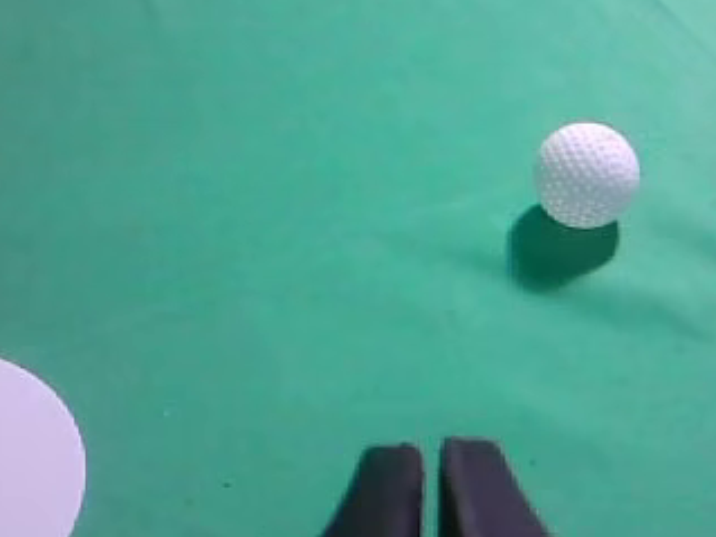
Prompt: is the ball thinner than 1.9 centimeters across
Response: no

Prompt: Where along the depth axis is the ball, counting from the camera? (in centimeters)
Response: The camera is 40.2 centimeters from the ball.

